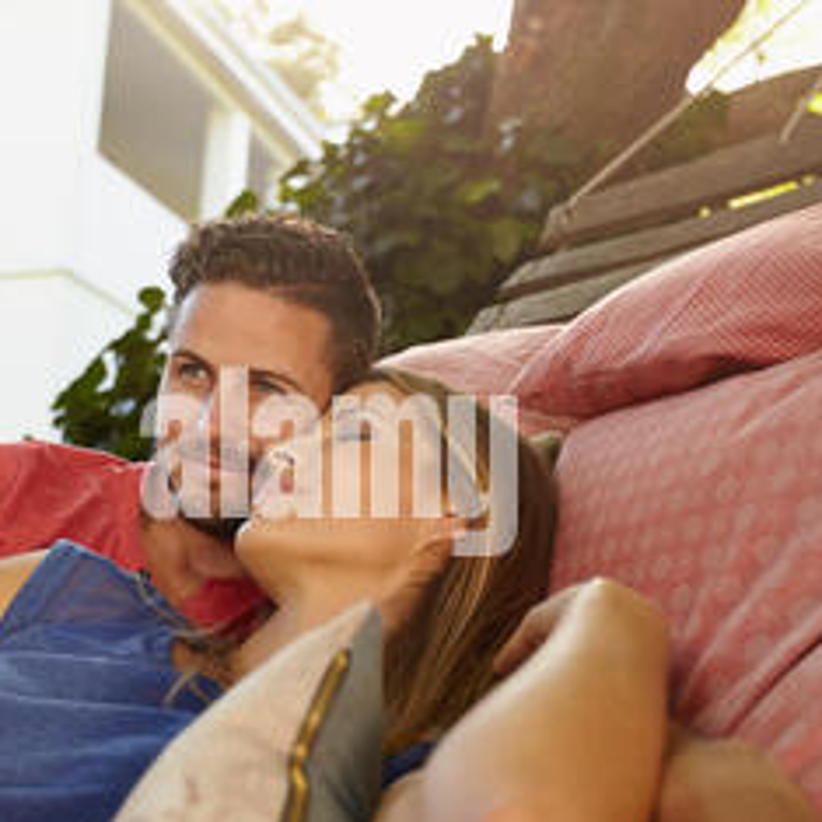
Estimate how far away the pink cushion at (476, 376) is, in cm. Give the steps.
Edge pixels: (384, 361), (565, 426)
Actual size: about 33.5 cm
Apparent size = sqrt((565 - 384)^2 + (426 - 361)^2) = 192 px
Focal length: about 1380 px
Depth = focal length * actual size / apparent size = 1380 * 33.5 / 192 = 240.8 cm
